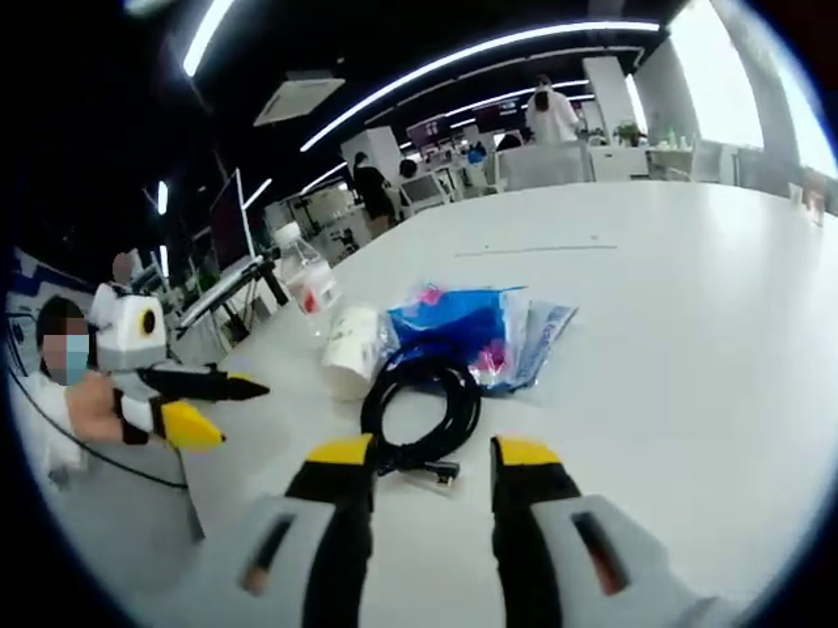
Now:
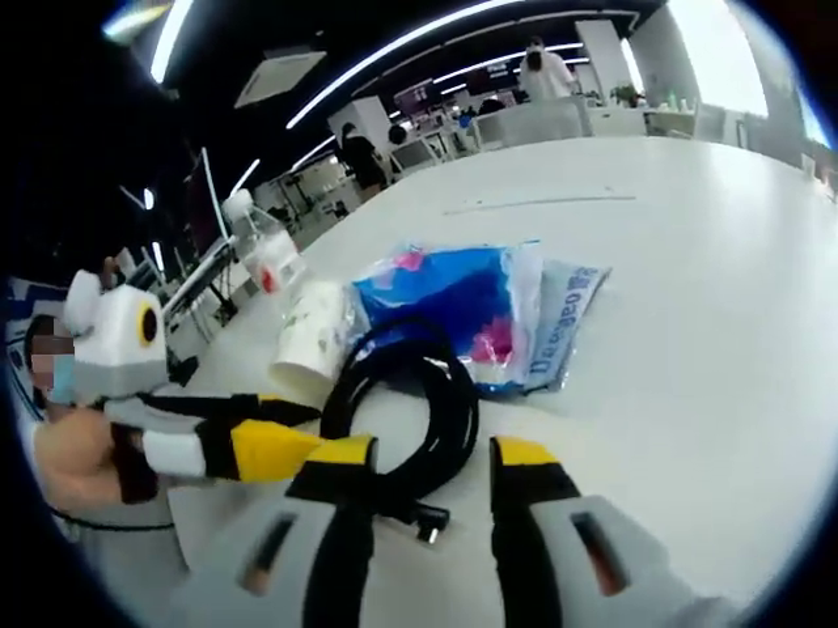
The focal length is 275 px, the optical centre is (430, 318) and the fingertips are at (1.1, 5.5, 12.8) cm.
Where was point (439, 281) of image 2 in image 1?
[455, 313]
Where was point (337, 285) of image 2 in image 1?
[374, 312]
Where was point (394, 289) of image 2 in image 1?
[420, 317]
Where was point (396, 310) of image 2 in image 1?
[421, 332]
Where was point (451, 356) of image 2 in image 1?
[463, 367]
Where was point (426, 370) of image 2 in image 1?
[446, 377]
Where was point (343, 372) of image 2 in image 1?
[378, 378]
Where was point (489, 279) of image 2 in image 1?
[490, 313]
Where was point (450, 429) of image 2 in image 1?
[460, 415]
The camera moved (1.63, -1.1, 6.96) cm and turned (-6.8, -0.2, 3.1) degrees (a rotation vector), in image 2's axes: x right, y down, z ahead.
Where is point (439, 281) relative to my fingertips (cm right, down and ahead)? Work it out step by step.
Same point in image 1: (455, 313)
Lens distortion: small
With the camera's turn undone = (455, 313) rotated by (6.8, 0.2, -3.1) degrees = (455, 279)
Disparity in x = 455 − 439 = 16 px
Pixels from centre = 455 − 430 = 25 px
Depth = (focal length × move right − pixels from centre × move ahead) / disparity = (275 × 1.63 − 25 × 6.96) / 16 = (448.25 − 174) / 16 = 274.25 / 16 = 17.1 cm
Right of the camera = (x − centre x) × depth / focal length = (439 − 430) × 17.1 / 275 = 0.6 cm
Down from the camera = (y − centre y) × depth / focal length = (281 − 318) × 17.1 / 275 = -2.3 cm
Offset = (right, down, depth) − fingertips = (0.6, -2.3, 17.1) − (1.1, 5.5, 12.8) = (-0.5, -7.8, 4.3) cm
Would closing now pinch that exact spot? no
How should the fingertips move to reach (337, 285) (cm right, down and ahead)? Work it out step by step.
Same point in image 1: (374, 312)
Lens distortion: too large to triangulate
Estimated depth ≈ 21.8 cm
Right of the camera ≈ -7.7 cm
Down from the camera ≈ -2.7 cm
Offset = (right, down, depth) − fingertips = (-7.7, -2.7, 21.8) − (1.1, 5.5, 12.8) = (-8.8, -8.2, 9.0) cm
Would closing now pinch that exact spot? no
